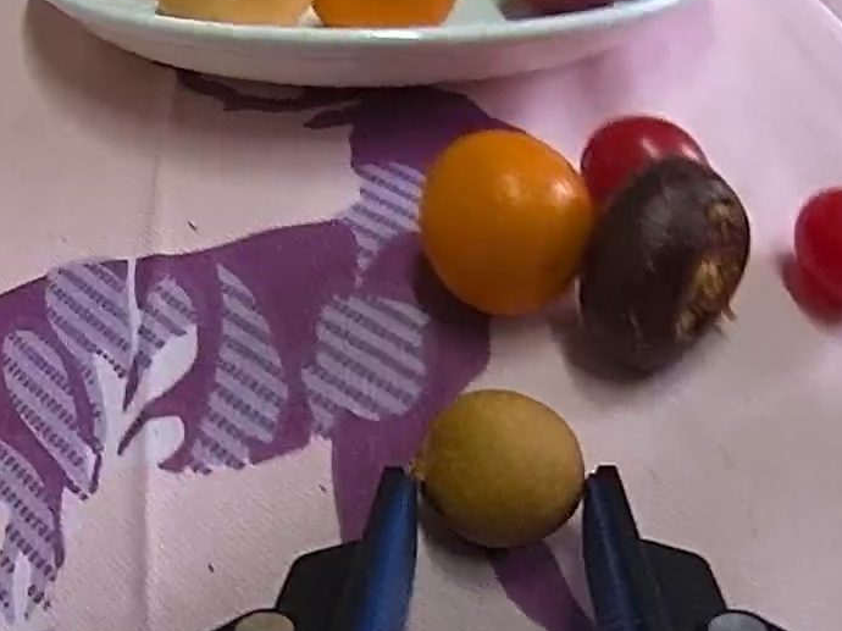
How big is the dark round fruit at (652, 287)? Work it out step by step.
Actual span ~ 4.3 cm
Opposite edges: (618, 364), (707, 164)
Span in the image = sqrt((707 - 618)**2 + (364 - 164)**2) = 219 px
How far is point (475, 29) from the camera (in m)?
0.163
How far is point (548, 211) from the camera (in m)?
0.138
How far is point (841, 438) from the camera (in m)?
0.150
